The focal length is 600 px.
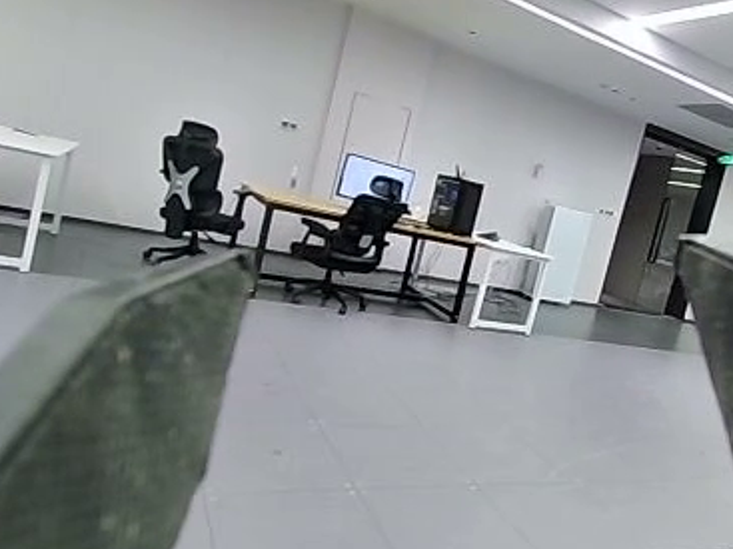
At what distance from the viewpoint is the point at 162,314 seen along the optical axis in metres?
0.075

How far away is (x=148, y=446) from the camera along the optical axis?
0.245 ft

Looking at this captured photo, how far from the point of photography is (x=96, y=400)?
0.215 ft

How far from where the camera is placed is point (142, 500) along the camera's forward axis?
7.4 centimetres

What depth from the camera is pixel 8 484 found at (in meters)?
0.056

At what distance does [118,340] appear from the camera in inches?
2.70

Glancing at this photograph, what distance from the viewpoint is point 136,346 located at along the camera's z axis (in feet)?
0.233
